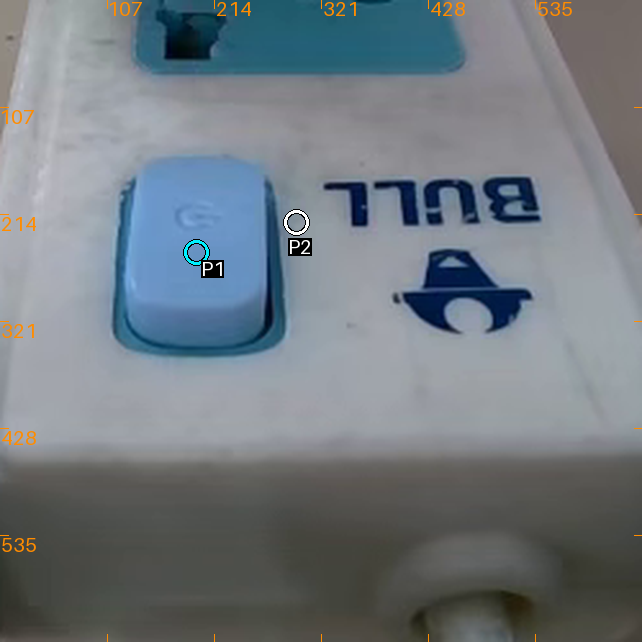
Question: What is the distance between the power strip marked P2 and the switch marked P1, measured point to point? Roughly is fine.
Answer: 10 mm

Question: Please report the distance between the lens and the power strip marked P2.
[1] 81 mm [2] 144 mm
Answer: 1

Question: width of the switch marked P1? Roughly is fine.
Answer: 11 mm

